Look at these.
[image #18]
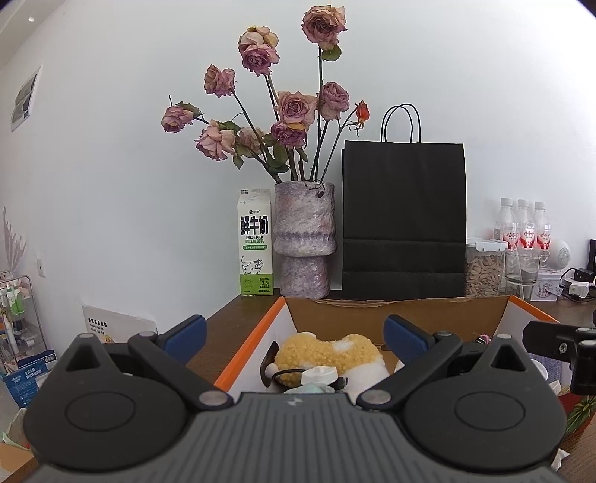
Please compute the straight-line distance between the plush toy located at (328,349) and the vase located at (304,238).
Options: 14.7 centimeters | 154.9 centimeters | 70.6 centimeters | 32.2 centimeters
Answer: 32.2 centimeters
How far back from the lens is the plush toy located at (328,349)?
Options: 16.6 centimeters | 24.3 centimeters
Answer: 24.3 centimeters
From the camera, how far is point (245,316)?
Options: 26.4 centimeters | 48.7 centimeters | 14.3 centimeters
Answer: 48.7 centimeters
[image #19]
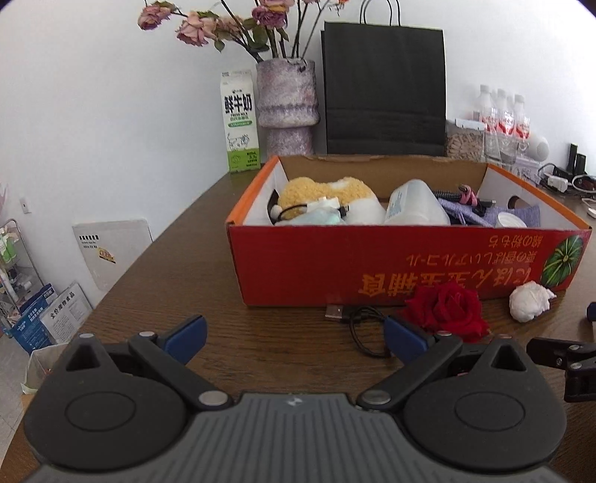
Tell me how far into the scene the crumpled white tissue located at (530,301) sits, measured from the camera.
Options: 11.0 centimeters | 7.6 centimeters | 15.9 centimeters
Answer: 15.9 centimeters
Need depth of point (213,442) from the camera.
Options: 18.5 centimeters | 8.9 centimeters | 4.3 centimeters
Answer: 4.3 centimeters
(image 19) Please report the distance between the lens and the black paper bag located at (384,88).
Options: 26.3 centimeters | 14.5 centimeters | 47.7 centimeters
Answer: 47.7 centimeters
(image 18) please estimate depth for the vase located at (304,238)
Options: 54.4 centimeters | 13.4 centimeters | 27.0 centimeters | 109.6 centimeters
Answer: 54.4 centimeters
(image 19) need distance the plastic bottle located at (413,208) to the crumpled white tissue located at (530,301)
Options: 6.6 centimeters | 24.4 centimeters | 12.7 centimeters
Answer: 12.7 centimeters
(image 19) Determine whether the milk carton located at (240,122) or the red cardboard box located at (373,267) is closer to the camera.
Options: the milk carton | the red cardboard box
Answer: the red cardboard box
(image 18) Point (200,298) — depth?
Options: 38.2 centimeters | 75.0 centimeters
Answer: 75.0 centimeters
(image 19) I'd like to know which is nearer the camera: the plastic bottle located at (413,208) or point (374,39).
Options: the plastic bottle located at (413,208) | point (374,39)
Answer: the plastic bottle located at (413,208)
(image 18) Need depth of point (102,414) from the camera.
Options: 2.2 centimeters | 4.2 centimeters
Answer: 4.2 centimeters
